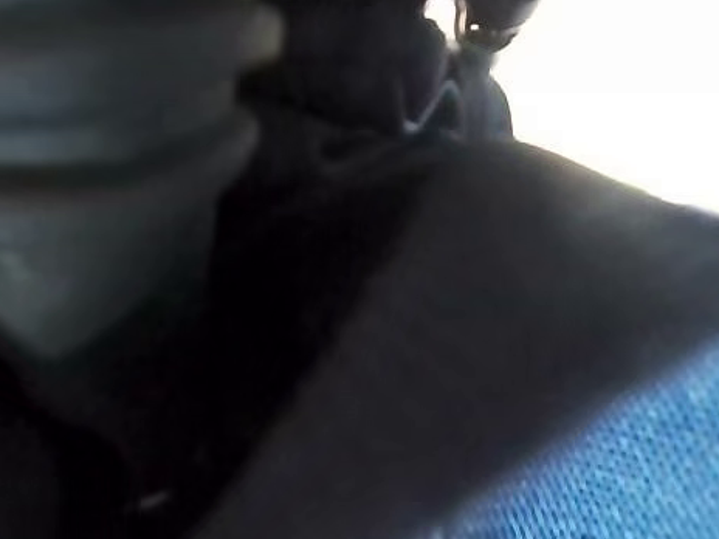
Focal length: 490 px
How far is pixel 656,364 located from pixel 81,322?
A: 0.088 meters
B: 0.188 meters
Answer: A: 0.088 meters
Find the distance between pixel 687,361 and the camera.
A: 0.038 meters
B: 0.017 meters
C: 0.082 meters
Answer: C: 0.082 meters
How far off is pixel 557,274 from whoever took this picture?
A: 0.030 meters
B: 0.085 meters
C: 0.051 meters
Answer: B: 0.085 meters
What's the distance from my viewpoint to pixel 81,322?
A: 0.142 meters
B: 0.069 meters
Answer: B: 0.069 meters
does the camera sit more than 0.06 meters from pixel 484,346
A: Yes
B: No
Answer: A: Yes
Guess how far pixel 713,335 is from the lens.
A: 0.175 meters
B: 0.083 meters
Answer: B: 0.083 meters
depth from camera for pixel 375,476
A: 0.043 meters
B: 0.069 meters
Answer: B: 0.069 meters
